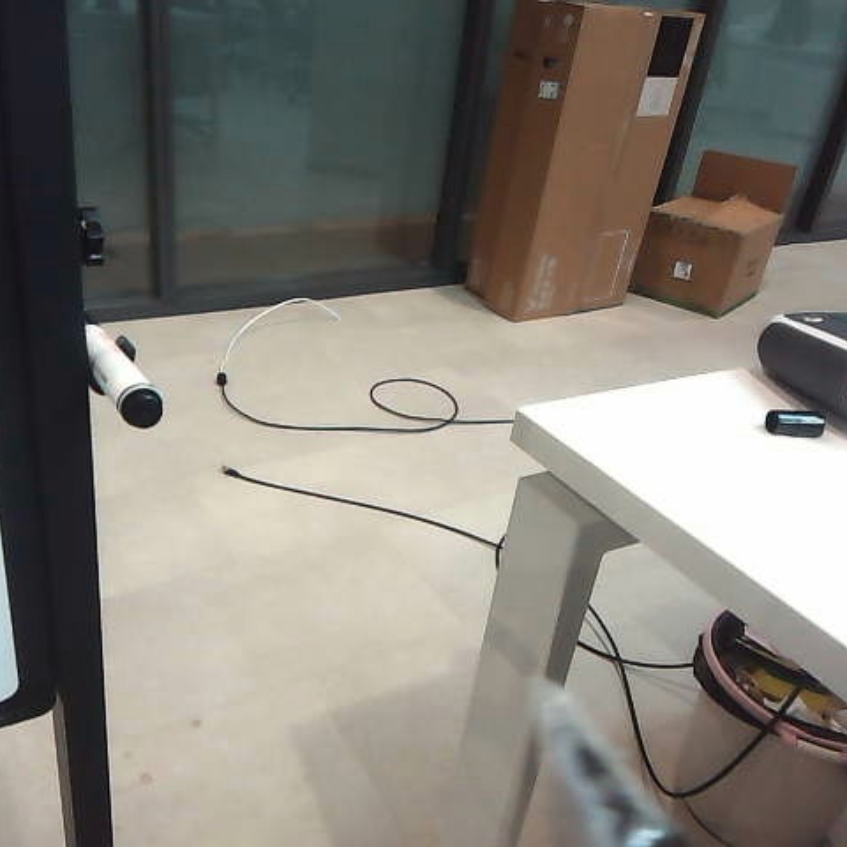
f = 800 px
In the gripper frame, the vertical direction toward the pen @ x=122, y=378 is down.
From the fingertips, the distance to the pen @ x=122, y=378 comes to 0.212 m.
